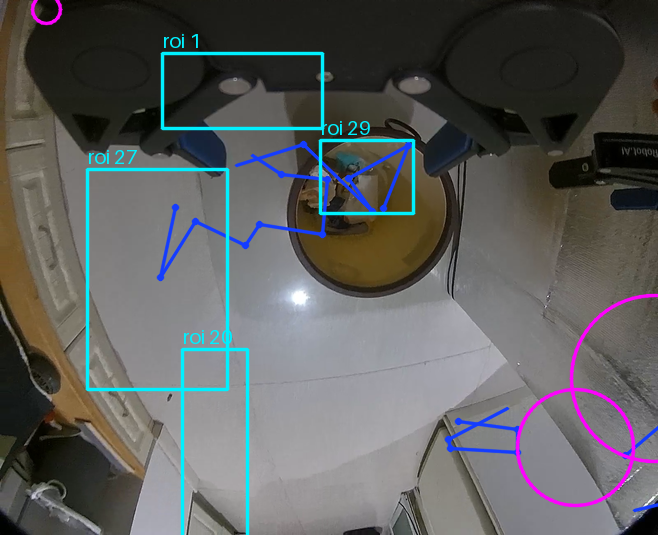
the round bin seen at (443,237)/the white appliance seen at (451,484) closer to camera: the round bin
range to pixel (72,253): 24.1 in
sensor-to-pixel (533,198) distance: 16.0 in
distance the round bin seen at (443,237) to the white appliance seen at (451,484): 38.8 in
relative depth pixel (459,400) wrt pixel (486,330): 14.9 in
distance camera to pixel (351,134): 15.0 in
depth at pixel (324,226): 24.3 in
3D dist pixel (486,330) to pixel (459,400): 22.1 in
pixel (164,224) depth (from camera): 25.4 in
